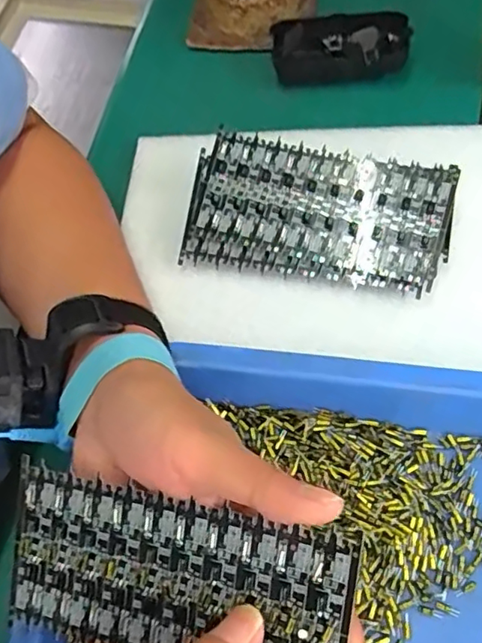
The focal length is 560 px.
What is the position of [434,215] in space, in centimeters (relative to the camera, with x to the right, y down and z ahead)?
(12.6, -6.6, 36.5)

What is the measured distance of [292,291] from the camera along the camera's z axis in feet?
1.276

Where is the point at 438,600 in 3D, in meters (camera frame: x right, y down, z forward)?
(0.105, 0.149, 0.269)

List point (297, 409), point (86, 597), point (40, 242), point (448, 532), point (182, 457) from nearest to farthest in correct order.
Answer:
point (182, 457) → point (86, 597) → point (448, 532) → point (297, 409) → point (40, 242)

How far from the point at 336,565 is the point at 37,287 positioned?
0.840 ft

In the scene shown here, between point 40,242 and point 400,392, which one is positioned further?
point 40,242

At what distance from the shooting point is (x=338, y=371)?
1.056 ft

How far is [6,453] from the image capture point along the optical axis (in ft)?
1.131

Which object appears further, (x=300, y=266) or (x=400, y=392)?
(x=300, y=266)

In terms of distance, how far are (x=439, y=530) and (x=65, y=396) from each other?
214mm

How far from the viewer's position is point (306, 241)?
1.255ft

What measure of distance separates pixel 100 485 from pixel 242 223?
208 millimetres

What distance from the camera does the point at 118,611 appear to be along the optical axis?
245 mm

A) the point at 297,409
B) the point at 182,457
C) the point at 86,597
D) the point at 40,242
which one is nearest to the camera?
the point at 182,457

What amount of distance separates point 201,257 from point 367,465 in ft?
0.598

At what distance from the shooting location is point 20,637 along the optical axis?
10.92 inches

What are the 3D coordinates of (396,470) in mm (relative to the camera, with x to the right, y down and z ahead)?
(92, 88, 313)

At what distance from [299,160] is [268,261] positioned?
70 millimetres

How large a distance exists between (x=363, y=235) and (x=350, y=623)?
248 millimetres

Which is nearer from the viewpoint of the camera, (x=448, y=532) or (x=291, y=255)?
(x=448, y=532)

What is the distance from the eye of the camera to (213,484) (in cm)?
22.0

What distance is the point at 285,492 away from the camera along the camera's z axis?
20.7cm

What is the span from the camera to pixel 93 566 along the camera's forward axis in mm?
253
